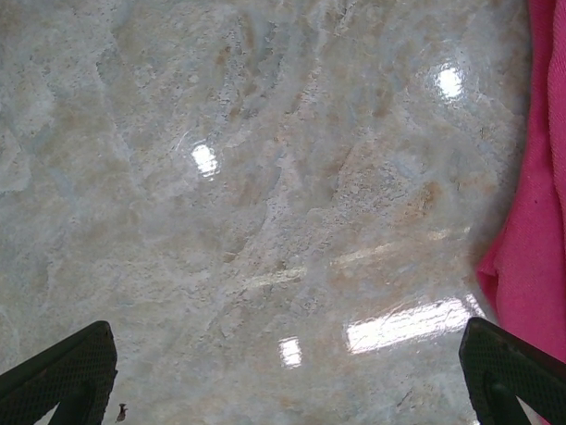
The depth at the point at (x=20, y=31) is 22.1 cm.
The depth at the point at (x=209, y=238) is 23.8 cm.
The depth at the point at (x=136, y=240) is 24.2 cm.
The depth at the point at (x=128, y=131) is 22.8 cm.
The depth at the point at (x=488, y=115) is 21.1 cm.
The depth at the point at (x=424, y=122) is 21.4 cm.
